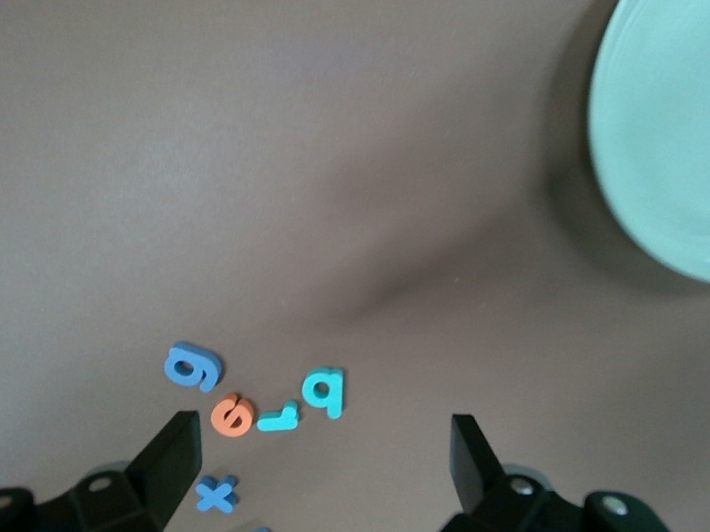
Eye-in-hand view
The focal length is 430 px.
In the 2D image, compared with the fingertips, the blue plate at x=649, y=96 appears higher.
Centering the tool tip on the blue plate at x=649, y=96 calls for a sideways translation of 16.5 centimetres to the right.
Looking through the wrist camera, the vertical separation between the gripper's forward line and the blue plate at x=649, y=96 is 14.2 centimetres up.
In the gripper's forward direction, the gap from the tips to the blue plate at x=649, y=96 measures 7.6 centimetres.
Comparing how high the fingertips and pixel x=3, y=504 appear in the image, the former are higher.
